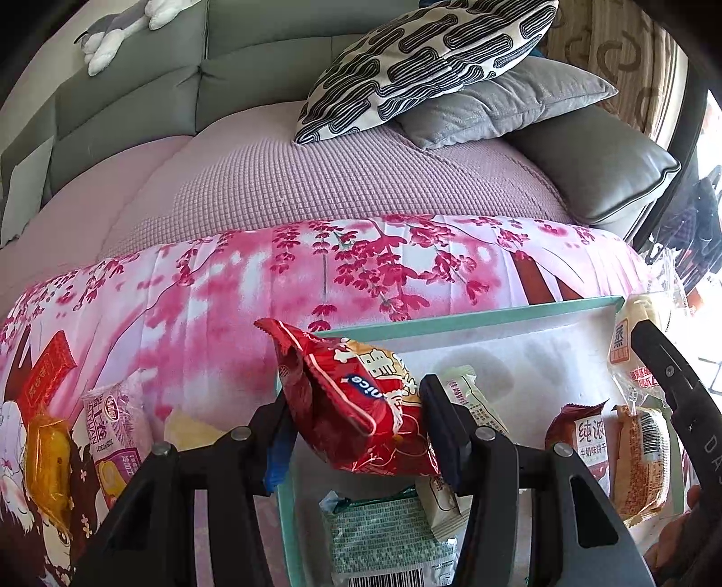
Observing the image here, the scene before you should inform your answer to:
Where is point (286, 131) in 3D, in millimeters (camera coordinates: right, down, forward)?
(-115, -281, 358)

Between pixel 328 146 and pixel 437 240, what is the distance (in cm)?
21.2

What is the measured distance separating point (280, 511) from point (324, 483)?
0.036 metres

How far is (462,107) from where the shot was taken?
11.41 inches

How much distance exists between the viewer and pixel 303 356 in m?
0.090

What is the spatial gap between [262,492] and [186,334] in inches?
6.18

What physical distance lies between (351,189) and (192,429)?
0.266m

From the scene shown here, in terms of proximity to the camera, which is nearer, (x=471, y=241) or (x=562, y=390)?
(x=562, y=390)

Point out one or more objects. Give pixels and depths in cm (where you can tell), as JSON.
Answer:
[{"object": "green-patterned packet", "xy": [387, 538], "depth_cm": 9.1}, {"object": "grey sofa", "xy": [136, 104]}, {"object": "green-rimmed tray", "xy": [473, 316], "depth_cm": 16.1}, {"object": "pink floral cloth", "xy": [226, 289], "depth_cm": 20.0}, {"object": "orange packet", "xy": [640, 465]}, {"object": "purple snack pack", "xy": [118, 434]}]

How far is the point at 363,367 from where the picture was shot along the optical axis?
0.094 meters

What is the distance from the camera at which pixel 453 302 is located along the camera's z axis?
19.6cm

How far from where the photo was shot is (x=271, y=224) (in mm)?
264

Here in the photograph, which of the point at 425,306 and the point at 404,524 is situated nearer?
the point at 404,524

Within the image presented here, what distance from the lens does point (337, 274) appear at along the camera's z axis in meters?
0.208

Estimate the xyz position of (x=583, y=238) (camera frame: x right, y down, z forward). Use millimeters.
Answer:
(280, -91, 255)

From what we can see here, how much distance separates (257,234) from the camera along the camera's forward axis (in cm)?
23.8

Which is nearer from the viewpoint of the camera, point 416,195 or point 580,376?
point 580,376

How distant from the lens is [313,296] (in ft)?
0.645
